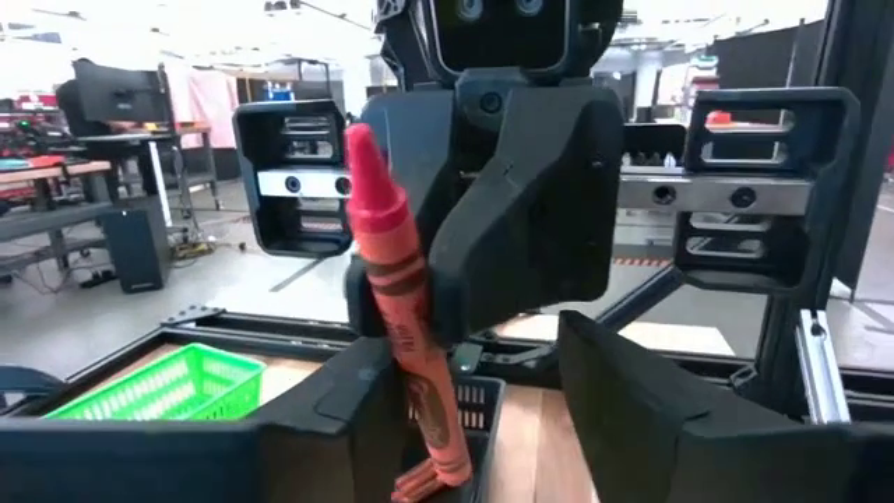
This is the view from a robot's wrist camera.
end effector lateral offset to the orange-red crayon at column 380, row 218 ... Left: 19 mm
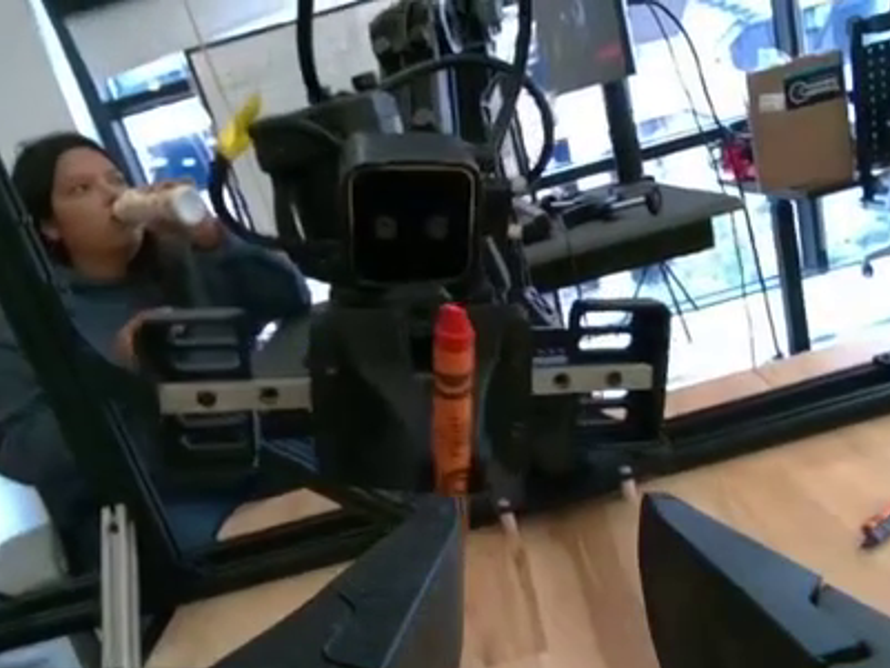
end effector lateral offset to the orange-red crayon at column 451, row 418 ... Left: 20 mm
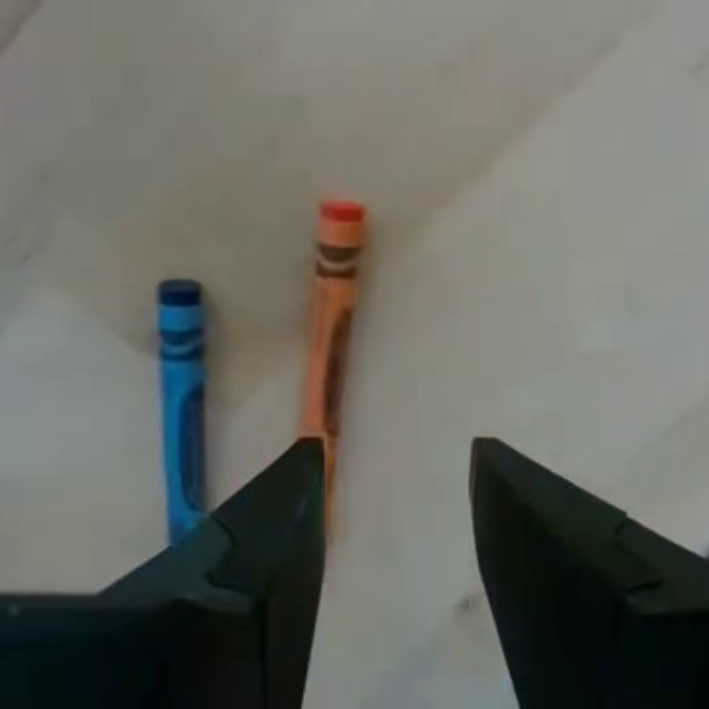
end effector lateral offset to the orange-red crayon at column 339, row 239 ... Left: 12 mm
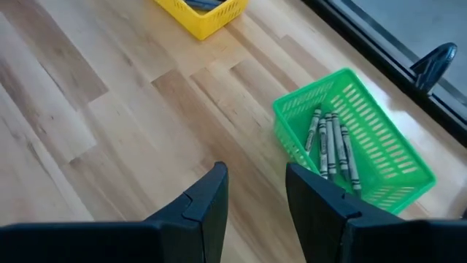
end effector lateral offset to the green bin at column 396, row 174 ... Right: 171 mm
